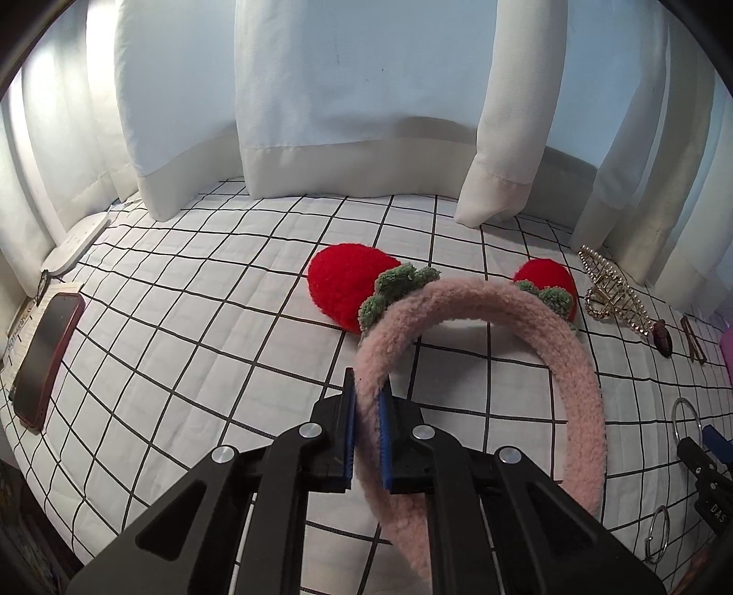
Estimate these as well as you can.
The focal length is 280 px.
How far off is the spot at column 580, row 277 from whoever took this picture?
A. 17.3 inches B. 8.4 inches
B
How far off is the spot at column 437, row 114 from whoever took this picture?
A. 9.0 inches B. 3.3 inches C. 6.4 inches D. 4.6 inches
A
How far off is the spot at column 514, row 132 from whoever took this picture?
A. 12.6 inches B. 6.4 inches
B
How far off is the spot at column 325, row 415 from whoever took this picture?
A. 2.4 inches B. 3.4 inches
B
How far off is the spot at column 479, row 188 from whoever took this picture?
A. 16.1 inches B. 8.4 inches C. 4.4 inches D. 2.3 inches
B
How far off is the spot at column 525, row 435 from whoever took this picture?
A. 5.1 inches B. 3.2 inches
A
